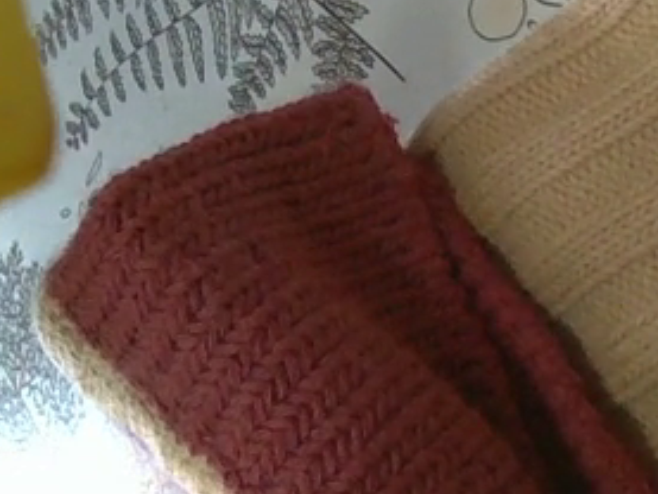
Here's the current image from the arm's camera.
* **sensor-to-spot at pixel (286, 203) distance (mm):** 91
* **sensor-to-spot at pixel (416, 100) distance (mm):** 120
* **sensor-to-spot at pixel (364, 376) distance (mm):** 80
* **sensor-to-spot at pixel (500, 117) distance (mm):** 99
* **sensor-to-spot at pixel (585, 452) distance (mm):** 86
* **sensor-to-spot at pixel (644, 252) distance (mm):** 85
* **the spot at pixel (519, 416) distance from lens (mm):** 92
